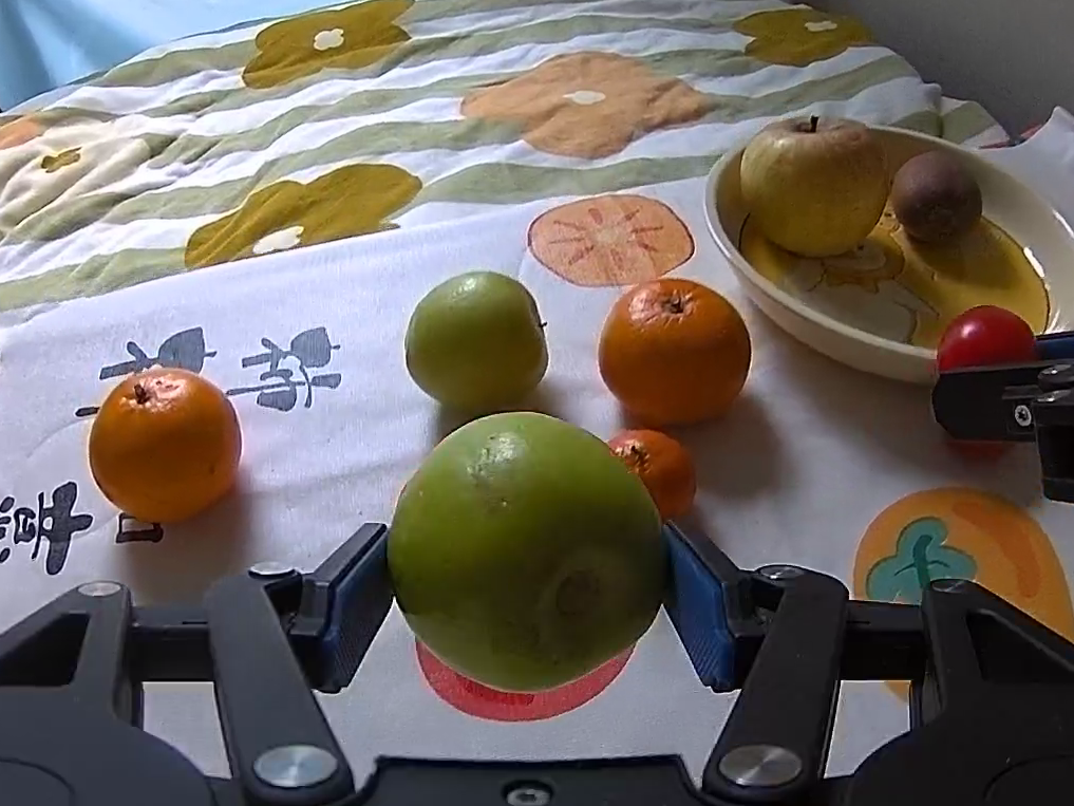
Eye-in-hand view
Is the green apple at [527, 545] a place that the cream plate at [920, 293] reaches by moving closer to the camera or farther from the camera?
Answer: closer
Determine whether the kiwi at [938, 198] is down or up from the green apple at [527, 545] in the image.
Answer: up
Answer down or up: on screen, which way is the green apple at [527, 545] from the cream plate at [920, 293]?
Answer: down
